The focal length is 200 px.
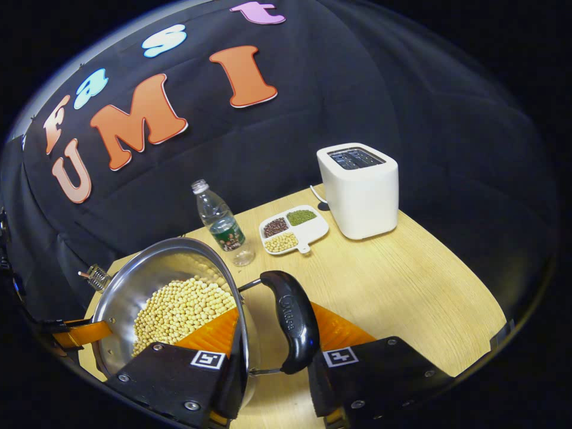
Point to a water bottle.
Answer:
(222, 227)

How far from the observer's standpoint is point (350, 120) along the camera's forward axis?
575 millimetres

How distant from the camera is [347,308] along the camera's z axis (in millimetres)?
245

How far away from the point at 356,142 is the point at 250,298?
65.2cm

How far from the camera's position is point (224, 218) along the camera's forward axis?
13.24 inches

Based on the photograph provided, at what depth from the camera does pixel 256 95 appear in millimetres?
490

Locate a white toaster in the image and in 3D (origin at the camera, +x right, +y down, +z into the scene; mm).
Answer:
(363, 190), at (125, -43, 287)

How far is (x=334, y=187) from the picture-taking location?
0.327 metres

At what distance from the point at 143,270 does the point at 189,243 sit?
0.105 metres

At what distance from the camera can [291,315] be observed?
0.298ft

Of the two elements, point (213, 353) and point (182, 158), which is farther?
point (182, 158)

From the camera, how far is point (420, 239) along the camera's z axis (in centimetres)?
30.3

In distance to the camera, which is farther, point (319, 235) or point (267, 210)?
point (267, 210)

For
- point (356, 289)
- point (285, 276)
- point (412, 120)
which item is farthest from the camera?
point (412, 120)

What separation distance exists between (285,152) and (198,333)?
621mm

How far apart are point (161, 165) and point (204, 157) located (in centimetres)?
15.7

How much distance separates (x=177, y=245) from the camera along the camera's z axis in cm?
19.4

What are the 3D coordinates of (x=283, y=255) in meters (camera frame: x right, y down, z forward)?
(-0.004, 0.097, 0.389)

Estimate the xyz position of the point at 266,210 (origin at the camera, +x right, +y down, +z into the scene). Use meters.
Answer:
(-0.058, -0.013, 0.574)

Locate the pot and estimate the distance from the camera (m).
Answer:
(150, 268), 0.200 m
